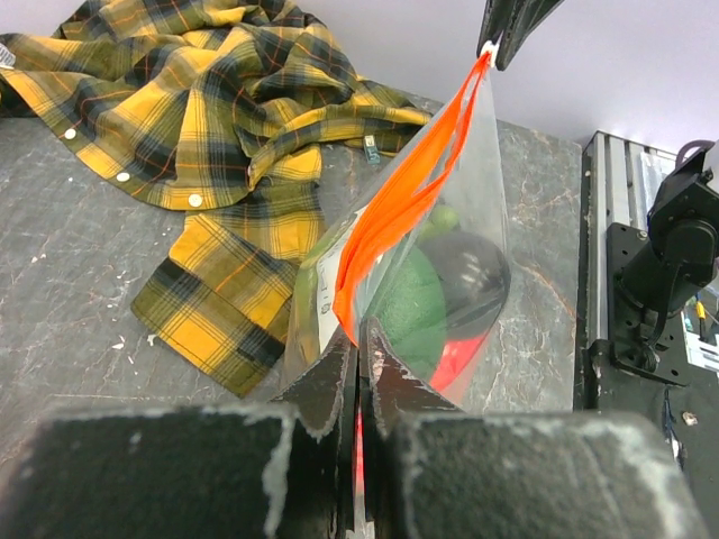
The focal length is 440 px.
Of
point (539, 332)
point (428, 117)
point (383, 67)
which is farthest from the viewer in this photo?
point (383, 67)

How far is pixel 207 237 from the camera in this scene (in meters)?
0.341

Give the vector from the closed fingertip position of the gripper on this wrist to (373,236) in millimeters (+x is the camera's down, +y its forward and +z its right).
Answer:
(-30, 3, 5)

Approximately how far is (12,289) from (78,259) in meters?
0.054

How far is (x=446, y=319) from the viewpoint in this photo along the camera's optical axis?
8.99 inches

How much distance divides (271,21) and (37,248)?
0.451 meters

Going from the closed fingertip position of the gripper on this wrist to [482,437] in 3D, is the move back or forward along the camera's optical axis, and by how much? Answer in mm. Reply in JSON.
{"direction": "back", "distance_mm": 116}

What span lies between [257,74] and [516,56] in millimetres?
363

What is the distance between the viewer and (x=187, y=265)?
34.5 centimetres

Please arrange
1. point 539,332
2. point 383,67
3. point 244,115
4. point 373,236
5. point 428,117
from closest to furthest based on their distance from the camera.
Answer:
point 373,236 < point 539,332 < point 244,115 < point 428,117 < point 383,67

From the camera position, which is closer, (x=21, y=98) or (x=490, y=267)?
(x=490, y=267)

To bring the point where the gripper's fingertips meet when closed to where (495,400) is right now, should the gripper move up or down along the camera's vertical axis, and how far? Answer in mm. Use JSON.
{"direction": "down", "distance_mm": 91}

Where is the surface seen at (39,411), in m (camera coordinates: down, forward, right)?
(0.104, 0.314, -0.237)

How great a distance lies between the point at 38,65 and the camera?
51.9 cm

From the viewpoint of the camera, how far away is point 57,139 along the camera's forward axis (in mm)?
496

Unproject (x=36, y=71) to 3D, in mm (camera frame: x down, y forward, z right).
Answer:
(-237, 519, -395)

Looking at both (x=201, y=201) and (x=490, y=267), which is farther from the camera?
(x=201, y=201)

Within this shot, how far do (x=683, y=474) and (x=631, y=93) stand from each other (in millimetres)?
721

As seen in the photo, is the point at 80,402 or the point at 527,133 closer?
the point at 80,402

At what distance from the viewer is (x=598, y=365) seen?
0.400m

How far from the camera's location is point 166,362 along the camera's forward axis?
0.350 meters

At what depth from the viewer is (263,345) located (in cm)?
36.5

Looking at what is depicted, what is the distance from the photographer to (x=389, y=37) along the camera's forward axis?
0.644 metres

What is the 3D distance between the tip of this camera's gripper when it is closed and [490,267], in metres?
0.133

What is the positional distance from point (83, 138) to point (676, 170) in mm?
614

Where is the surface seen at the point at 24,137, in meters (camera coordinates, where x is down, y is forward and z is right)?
(-0.149, 0.492, -0.388)

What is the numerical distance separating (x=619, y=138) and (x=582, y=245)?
263 millimetres
